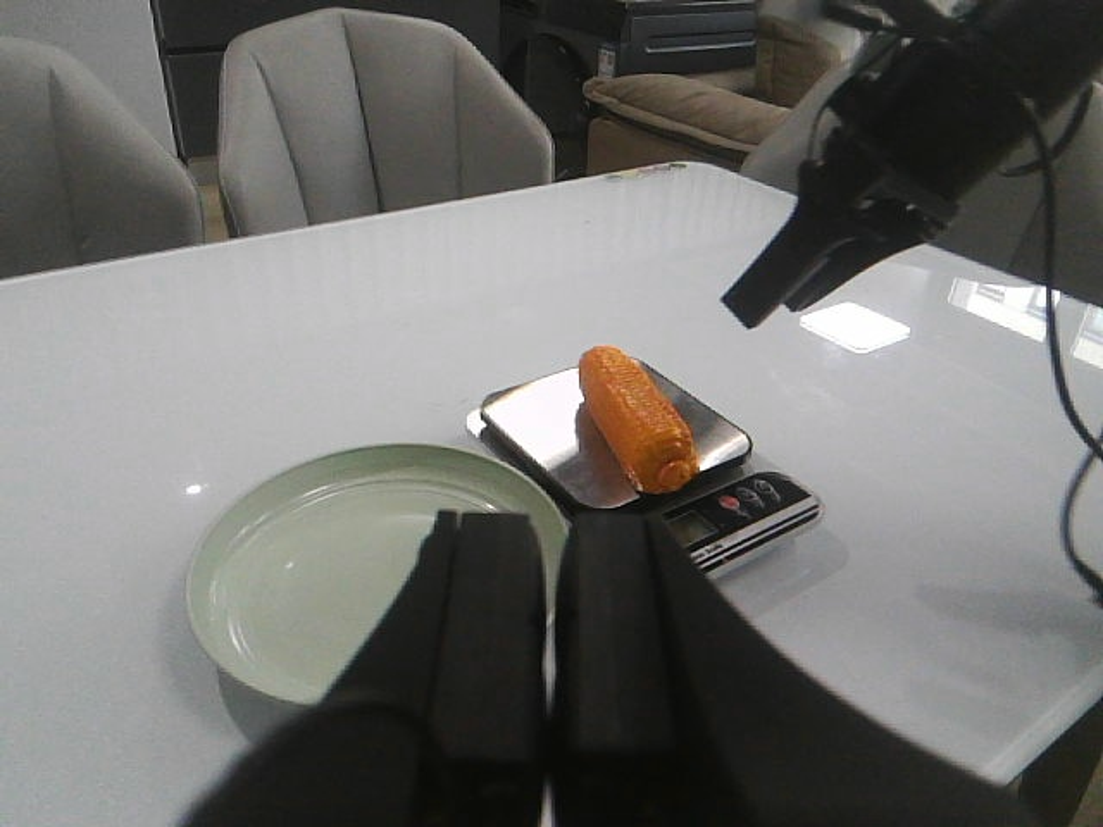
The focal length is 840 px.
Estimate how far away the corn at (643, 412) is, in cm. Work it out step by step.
Actual span ≈ 4.3 cm
Edges: (605, 436), (667, 399)
Span in the image = √((667 - 605)² + (436 - 399)²) = 72 px
Distance = focal length · actual span / span in the image = 840 · 4.3 / 72 = 50.2 cm
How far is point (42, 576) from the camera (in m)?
0.462
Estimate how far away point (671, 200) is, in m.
1.053
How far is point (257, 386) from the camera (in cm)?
64.3
